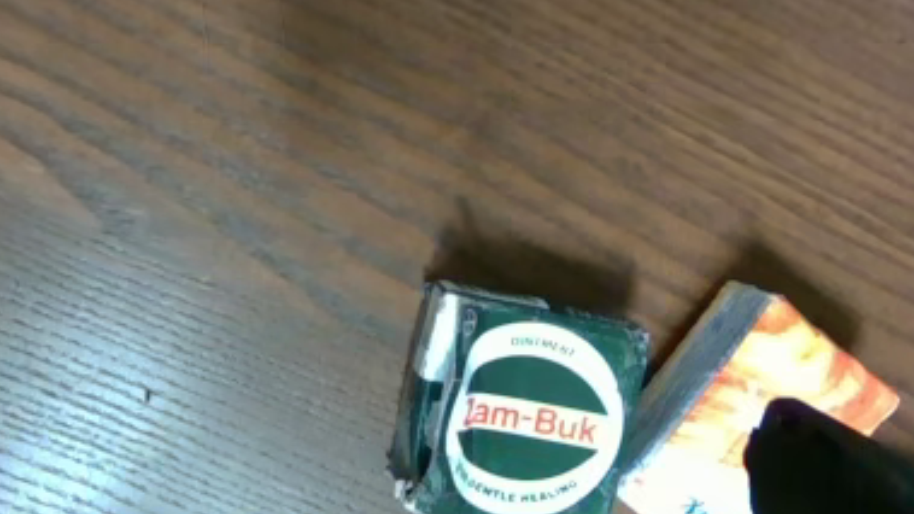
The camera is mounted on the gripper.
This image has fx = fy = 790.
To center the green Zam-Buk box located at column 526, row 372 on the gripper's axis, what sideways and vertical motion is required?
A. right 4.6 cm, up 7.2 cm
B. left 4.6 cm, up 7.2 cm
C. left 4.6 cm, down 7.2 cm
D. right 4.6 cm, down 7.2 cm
D

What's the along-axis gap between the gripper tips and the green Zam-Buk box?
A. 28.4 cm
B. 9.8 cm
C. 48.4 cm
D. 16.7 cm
B

